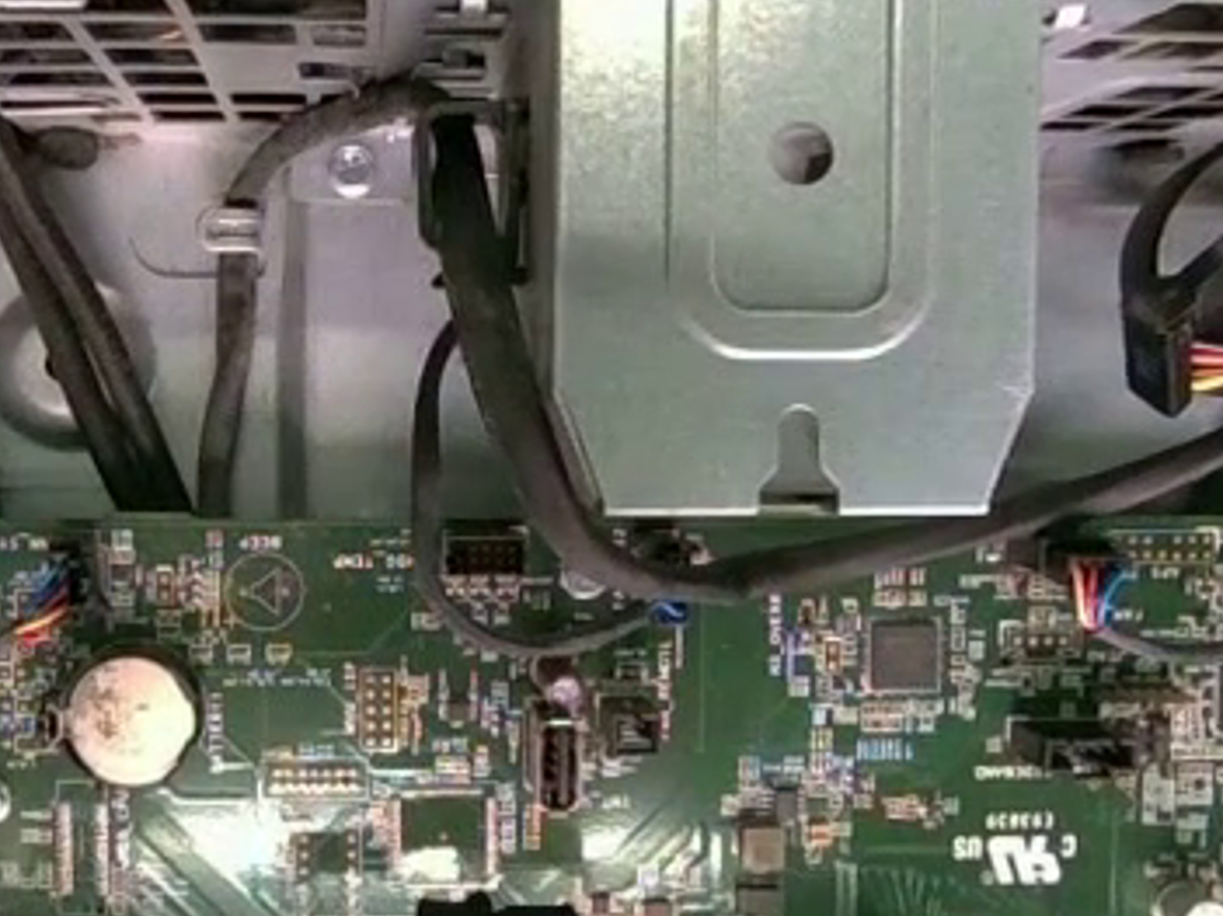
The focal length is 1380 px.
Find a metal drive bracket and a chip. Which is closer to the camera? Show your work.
Metal drive bracket: pixel (789, 134), depth ≈ 13.5 cm
Chip: pixel (907, 646), depth ≈ 22.1 cm
Comparison: 13.5 < 22.1
Closer to the camera: metal drive bracket
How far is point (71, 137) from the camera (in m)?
0.224
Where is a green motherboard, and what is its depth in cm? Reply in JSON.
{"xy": [883, 813], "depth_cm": 22.3}
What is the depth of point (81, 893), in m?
0.218
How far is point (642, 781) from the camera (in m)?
0.221
